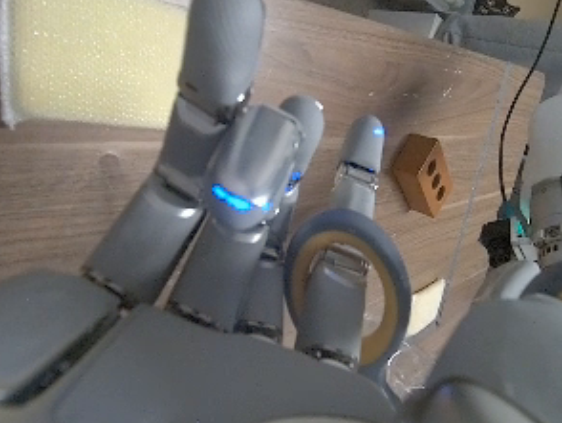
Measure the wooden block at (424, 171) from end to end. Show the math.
Real size ≈ 7.8 cm
Edges: (408, 201), (439, 145)
Size in pixels = √((439 - 408)² + (201 - 145)²) = 64 px
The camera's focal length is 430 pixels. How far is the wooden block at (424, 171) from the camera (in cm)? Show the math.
Depth = focal length × real size / size in pixels = 430 × 7.8 / 64 = 52.4 cm
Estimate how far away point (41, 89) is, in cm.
23.3
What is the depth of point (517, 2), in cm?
177.1
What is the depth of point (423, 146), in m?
0.528
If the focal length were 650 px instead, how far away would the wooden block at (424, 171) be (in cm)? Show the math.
Depth = focal length × real size / size in pixels = 650 × 7.8 / 64 = 79.2 cm
